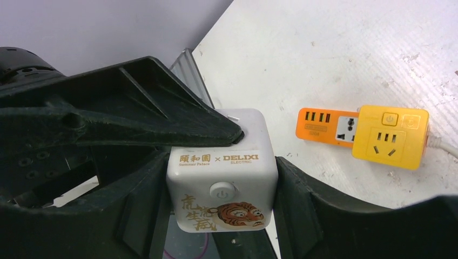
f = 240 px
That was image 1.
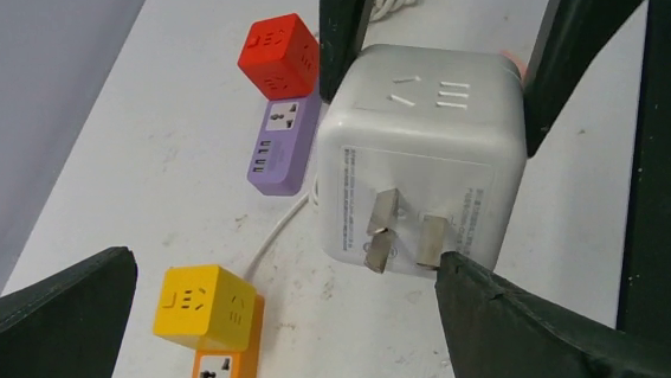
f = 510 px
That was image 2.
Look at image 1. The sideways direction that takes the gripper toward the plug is right.
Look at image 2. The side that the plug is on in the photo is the left.
